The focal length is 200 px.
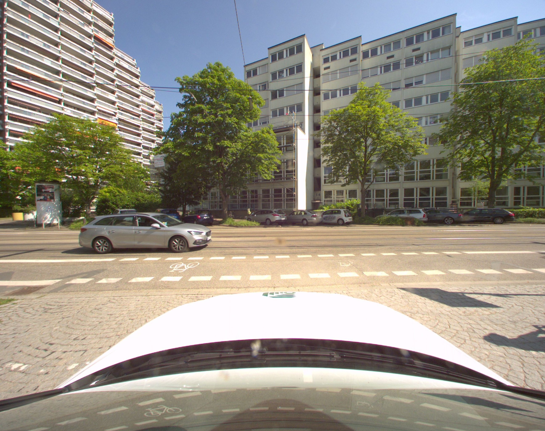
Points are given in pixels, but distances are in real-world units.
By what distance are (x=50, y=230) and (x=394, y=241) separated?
81.2 ft

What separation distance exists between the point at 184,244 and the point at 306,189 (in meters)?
23.9

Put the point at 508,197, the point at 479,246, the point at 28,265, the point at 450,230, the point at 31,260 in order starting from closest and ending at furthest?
the point at 28,265 < the point at 31,260 < the point at 479,246 < the point at 450,230 < the point at 508,197

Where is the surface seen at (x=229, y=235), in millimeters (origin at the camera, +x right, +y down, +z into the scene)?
(-2640, 1197, 11612)

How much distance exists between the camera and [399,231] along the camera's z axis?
41.9 feet

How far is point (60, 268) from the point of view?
5.76 metres

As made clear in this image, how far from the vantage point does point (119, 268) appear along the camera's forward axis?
563cm

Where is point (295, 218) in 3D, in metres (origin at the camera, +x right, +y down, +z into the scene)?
(1.82, 0.35, 19.12)

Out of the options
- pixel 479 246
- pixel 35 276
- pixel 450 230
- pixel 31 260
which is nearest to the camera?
pixel 35 276

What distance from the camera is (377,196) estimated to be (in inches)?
1368

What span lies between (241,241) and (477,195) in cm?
3164

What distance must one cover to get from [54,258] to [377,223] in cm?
2002

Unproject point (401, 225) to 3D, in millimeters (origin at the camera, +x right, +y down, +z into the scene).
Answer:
(10458, 887, 17070)

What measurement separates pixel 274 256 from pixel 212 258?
6.71ft

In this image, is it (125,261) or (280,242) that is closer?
(125,261)

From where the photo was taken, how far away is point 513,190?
2679 centimetres

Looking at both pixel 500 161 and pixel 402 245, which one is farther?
pixel 500 161

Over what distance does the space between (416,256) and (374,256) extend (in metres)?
1.25

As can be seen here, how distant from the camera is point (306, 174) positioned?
29.6 metres

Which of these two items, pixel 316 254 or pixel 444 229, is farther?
pixel 444 229

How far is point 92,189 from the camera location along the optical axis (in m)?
19.5

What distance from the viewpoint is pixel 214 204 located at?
104 feet

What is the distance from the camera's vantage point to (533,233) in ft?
36.4
